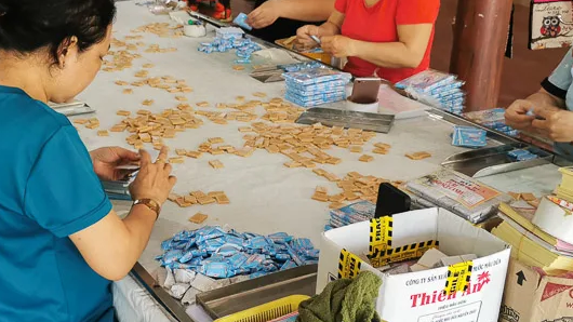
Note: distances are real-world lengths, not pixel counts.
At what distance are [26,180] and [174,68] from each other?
199 cm

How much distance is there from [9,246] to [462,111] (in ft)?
6.52

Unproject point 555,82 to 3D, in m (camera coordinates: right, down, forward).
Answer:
(0.97, -0.28, 2.64)

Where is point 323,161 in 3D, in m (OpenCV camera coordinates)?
(0.12, 0.00, 2.28)

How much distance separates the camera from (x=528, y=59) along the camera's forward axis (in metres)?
7.43

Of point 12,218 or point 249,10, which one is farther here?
point 249,10

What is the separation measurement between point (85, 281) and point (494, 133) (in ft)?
4.92

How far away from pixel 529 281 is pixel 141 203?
2.83 feet

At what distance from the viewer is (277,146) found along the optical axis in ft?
7.84

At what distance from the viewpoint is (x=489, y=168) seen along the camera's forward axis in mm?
2166

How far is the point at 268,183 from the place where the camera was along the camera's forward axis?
212cm

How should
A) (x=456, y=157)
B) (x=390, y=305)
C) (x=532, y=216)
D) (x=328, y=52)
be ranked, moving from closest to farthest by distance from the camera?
(x=390, y=305), (x=532, y=216), (x=456, y=157), (x=328, y=52)

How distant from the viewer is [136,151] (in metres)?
2.19

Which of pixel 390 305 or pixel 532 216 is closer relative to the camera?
pixel 390 305

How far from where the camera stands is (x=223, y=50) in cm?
360

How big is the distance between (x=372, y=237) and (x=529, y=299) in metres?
0.31

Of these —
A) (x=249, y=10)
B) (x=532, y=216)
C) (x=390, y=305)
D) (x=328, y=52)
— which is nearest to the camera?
(x=390, y=305)

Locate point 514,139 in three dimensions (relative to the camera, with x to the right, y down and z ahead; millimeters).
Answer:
(757, -69, 2413)

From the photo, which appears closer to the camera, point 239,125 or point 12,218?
point 12,218

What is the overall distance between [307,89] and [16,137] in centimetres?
155

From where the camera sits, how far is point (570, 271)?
4.30 feet

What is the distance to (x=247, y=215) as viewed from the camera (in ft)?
6.28

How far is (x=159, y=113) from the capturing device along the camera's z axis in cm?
270
